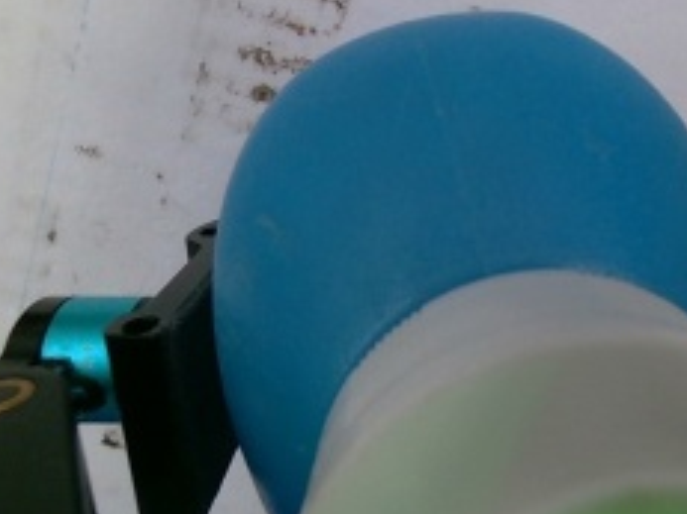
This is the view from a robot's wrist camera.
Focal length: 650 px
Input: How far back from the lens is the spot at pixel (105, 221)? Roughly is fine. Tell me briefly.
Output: About 23 centimetres.
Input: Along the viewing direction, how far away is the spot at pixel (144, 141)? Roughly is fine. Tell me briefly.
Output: It's 22 centimetres away.
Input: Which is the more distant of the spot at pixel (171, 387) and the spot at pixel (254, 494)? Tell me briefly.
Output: Looks like the spot at pixel (254, 494).
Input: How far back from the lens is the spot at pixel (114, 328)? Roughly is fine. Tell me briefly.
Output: Close to 8 centimetres.
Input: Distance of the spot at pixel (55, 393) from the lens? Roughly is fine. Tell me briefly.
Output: Estimated at 7 centimetres.
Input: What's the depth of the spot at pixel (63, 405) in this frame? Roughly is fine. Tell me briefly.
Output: Depth: 7 centimetres.
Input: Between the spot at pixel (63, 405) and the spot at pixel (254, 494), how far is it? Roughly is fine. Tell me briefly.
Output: Approximately 19 centimetres.
